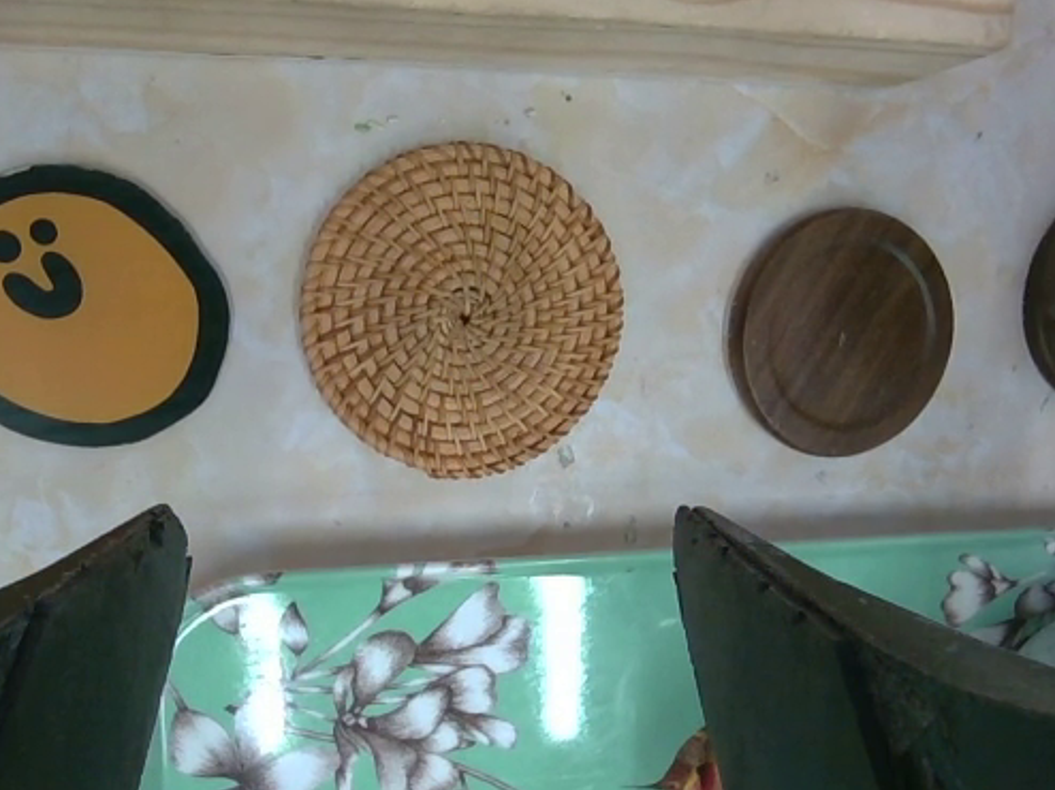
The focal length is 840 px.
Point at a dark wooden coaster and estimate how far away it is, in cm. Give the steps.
Location: (844, 317)
Edges: (756, 416), (927, 246)
Size in the image = √((927 - 756)² + (416 - 246)²) = 241 px
Real size ≈ 9.0 cm
Distance from the camera = focal length · real size / size in the image = 840 · 9.0 / 241 = 31.4 cm
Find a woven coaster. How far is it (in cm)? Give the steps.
Location: (460, 295)
Edges: (387, 454), (534, 160)
Size in the image = √((534 - 387)² + (454 - 160)²) = 329 px
Real size ≈ 10.6 cm
Distance from the camera = focal length · real size / size in the image = 840 · 10.6 / 329 = 27.1 cm
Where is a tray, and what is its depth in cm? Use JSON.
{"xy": [406, 748], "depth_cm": 29.1}
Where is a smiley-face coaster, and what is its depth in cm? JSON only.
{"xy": [69, 310], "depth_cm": 24.8}
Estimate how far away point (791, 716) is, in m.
0.099
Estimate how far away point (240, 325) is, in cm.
26.2
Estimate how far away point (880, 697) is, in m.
0.079
